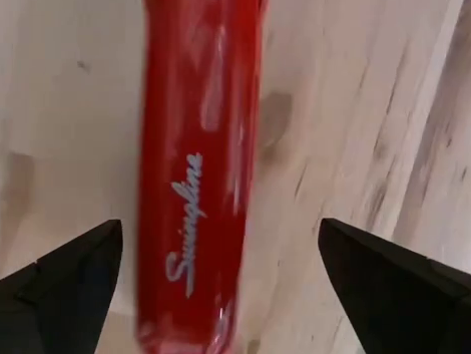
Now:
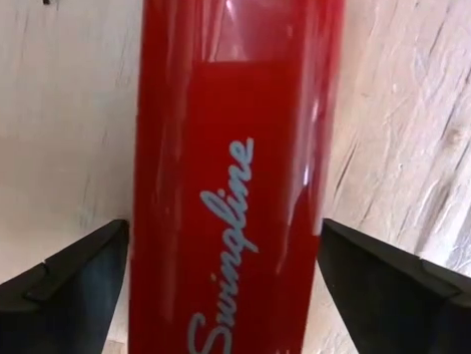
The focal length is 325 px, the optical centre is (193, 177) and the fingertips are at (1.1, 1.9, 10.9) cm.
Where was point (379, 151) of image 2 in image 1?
[326, 165]
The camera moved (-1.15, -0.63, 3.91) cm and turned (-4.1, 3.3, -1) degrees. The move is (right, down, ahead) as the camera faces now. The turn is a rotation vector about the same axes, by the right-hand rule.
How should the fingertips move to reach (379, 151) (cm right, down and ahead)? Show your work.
Same point in image 1: (326, 165)
Lens distortion: small
With the camera's turn undone = (326, 165) rotated by (4.1, -3.3, 1) degrees = (306, 144)
Shift in x = 306 − 379 = -73 px
Pixels from centre = 306 − 193 = 113 px
Depth = (focal length × move right − pixels from centre × move ahead) ÷ shift = (325 × (-1.15) − 113 × 3.91) ÷ (-73) = (-373.75 − 441.83) ÷ (-73) = -815.58 ÷ (-73) = 11.2 cm
Right of the camera = (x − centre x) × depth ÷ focal length = (379 − 193) × 11.2 ÷ 325 = 6.4 cm
Down from the camera = (y − centre y) × depth ÷ focal length = (151 − 177) × 11.2 ÷ 325 = -0.9 cm
Offset = (right, down, depth) − fingertips = (6.4, -0.9, 11.2) − (1.1, 1.9, 10.9) = (5.3, -2.8, 0.3) cm
Between the fingers? no
